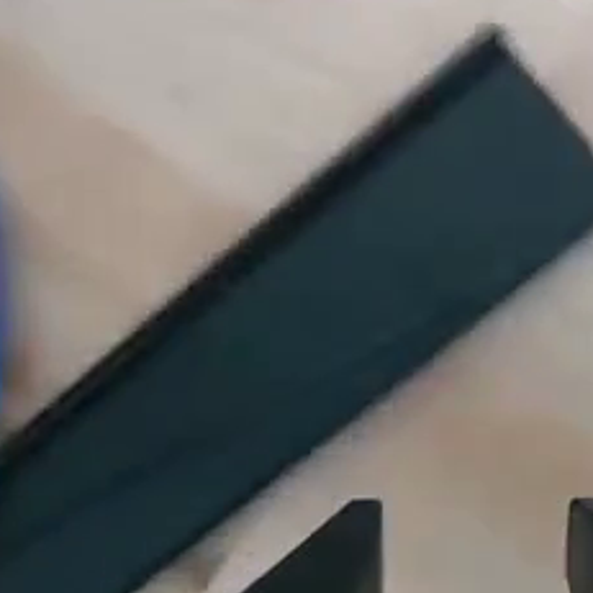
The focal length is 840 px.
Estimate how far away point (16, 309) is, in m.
0.219
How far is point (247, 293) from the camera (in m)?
0.208
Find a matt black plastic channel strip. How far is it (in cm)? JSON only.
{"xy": [317, 329], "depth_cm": 20.6}
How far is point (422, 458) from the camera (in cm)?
20.4
